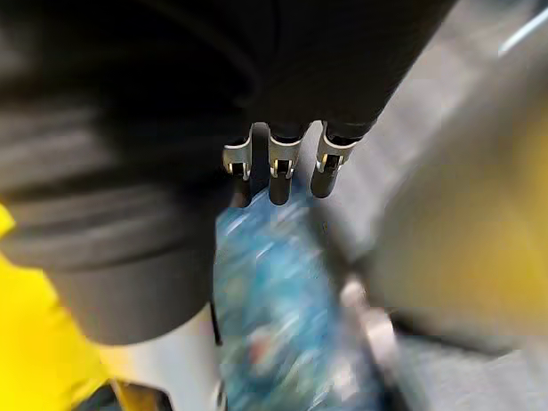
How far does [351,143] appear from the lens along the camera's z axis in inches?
5.13

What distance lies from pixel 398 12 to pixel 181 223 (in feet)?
0.194

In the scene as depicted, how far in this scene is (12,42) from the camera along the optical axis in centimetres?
3.4

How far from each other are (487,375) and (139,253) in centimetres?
57.7

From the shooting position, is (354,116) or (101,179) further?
(354,116)

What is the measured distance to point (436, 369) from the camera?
1.461 ft

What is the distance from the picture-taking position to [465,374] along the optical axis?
428mm

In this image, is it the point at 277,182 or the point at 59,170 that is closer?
the point at 59,170

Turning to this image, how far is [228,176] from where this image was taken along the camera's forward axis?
0.066m

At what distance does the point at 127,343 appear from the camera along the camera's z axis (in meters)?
0.057

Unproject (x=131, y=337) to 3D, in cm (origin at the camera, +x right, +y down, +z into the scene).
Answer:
(-3.1, 2.9, 5.6)

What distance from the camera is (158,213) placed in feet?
0.167

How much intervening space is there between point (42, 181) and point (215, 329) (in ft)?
0.268

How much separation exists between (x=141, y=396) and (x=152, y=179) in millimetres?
55

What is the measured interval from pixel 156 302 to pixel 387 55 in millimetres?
76

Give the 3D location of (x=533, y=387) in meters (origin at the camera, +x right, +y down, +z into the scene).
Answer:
(0.389, 0.272, 0.392)

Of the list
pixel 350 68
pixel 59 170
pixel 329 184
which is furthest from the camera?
pixel 329 184

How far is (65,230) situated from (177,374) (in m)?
0.044

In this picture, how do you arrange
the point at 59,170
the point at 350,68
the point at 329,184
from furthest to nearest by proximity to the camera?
1. the point at 329,184
2. the point at 350,68
3. the point at 59,170

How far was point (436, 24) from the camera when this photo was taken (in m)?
0.061

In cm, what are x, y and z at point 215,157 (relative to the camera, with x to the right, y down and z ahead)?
(-1.3, -1.0, 5.7)

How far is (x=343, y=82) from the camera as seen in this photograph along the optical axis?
0.070 m

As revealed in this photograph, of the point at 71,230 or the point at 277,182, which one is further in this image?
the point at 277,182
